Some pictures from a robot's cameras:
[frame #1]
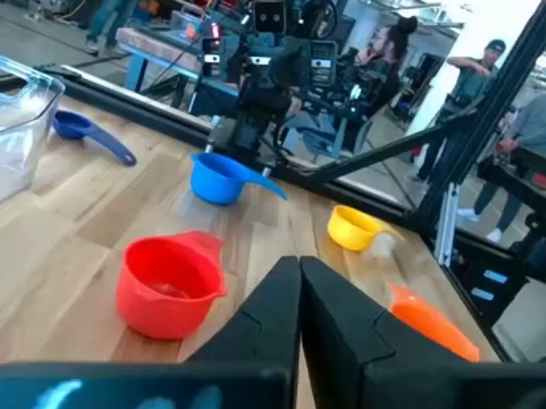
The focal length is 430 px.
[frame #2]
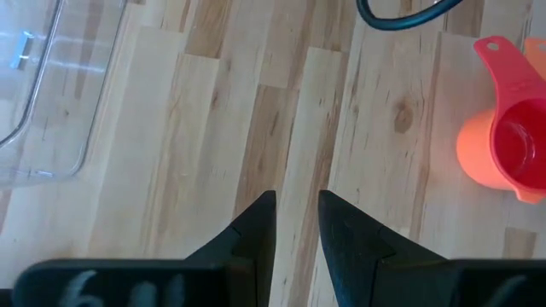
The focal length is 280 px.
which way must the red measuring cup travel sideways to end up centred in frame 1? Right
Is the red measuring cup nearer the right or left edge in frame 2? Right
